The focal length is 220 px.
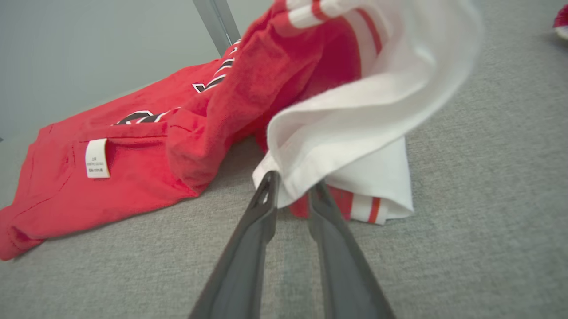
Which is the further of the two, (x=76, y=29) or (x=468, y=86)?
(x=76, y=29)

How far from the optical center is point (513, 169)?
109 mm

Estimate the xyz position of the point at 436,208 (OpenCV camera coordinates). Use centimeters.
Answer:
(7.6, 2.5, 10.7)

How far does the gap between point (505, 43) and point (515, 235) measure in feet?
0.573

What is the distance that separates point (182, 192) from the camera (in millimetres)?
145

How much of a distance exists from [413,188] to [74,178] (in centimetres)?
26.5

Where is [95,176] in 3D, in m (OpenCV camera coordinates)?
(-0.152, 0.014, 0.173)

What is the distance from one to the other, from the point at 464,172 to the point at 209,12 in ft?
2.040

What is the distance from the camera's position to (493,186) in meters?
0.107

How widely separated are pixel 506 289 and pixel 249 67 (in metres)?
0.138

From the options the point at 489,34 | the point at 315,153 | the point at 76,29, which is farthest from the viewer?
the point at 76,29

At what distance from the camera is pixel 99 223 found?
15.1 centimetres

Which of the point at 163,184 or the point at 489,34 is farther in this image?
the point at 489,34

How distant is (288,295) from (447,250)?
0.075m

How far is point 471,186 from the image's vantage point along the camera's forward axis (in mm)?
110

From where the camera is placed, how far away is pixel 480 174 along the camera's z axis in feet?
0.368

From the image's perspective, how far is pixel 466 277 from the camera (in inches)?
3.50

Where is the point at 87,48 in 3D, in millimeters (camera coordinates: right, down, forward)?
(-531, -300, 569)

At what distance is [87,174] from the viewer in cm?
18.2

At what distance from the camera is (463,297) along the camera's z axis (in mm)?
85

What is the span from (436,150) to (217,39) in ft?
2.004

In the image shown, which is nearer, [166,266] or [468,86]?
[166,266]

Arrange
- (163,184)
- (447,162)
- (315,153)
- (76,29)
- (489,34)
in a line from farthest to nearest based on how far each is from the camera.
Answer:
(76,29) → (489,34) → (163,184) → (447,162) → (315,153)
